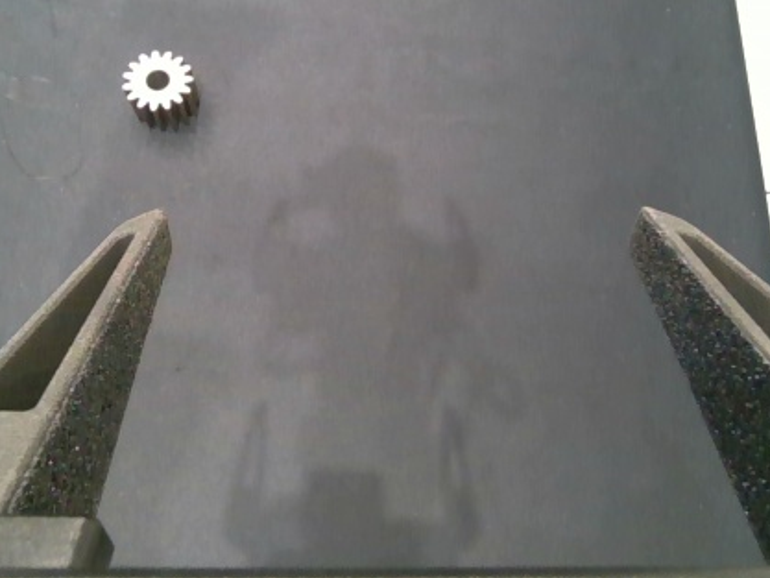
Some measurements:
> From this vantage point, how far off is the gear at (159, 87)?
Approximately 372 millimetres
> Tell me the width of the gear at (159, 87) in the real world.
Approximately 42 millimetres
